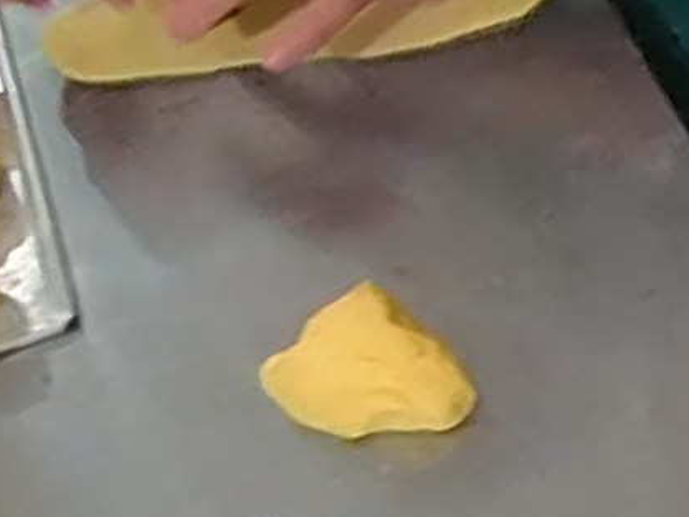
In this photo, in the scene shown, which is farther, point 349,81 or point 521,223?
point 349,81

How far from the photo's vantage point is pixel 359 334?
44.2 cm

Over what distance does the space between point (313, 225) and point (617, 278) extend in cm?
12.2

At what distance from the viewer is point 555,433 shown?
1.446 feet

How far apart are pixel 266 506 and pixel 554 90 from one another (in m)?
0.217

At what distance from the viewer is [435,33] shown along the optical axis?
0.562m

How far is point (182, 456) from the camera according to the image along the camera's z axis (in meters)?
0.454

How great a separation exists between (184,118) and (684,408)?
24.4 centimetres

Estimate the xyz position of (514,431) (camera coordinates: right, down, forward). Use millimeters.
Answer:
(59, 61, 444)

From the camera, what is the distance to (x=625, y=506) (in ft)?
1.379

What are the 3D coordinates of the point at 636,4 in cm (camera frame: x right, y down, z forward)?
(15.0, -13.1, 65.0)

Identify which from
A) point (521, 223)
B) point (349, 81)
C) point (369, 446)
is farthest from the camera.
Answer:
point (349, 81)

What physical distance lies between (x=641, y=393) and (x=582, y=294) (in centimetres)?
4.7

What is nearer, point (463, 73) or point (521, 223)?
point (521, 223)

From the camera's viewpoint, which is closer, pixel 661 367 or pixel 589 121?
pixel 661 367

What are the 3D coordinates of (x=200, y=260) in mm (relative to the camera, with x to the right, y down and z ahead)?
(-56, 1, 508)

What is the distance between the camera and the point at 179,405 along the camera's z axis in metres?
0.470

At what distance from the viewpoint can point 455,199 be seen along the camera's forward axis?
51.2 cm

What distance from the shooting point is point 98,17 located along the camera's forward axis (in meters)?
0.608

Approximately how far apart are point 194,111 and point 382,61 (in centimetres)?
8.4

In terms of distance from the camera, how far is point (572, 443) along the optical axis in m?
0.437

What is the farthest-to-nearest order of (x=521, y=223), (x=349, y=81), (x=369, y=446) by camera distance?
(x=349, y=81)
(x=521, y=223)
(x=369, y=446)

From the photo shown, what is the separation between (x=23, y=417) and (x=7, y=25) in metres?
0.212
